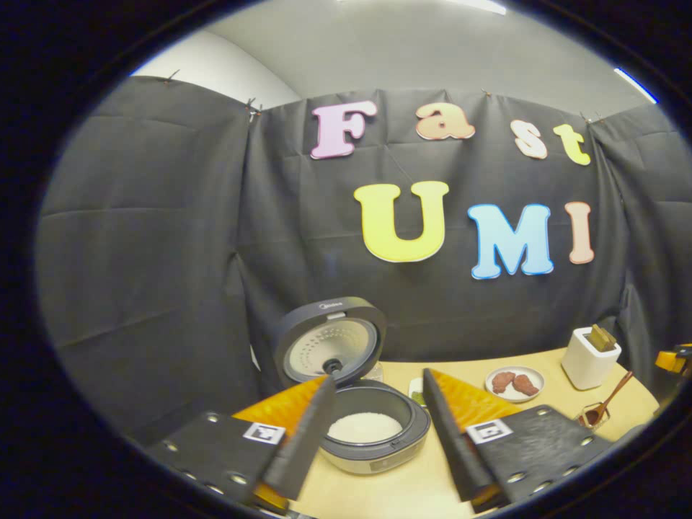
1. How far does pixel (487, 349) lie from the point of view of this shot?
Its depth is about 79.2 cm.
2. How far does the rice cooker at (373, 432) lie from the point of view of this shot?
Its depth is about 38.3 cm.
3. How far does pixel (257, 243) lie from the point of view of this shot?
Its depth is about 95.5 cm.
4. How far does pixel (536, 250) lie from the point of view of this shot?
Its depth is about 71.8 cm.
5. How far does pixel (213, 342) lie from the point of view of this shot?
Its depth is about 75.7 cm.
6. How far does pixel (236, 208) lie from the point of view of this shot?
Its depth is about 96.8 cm.
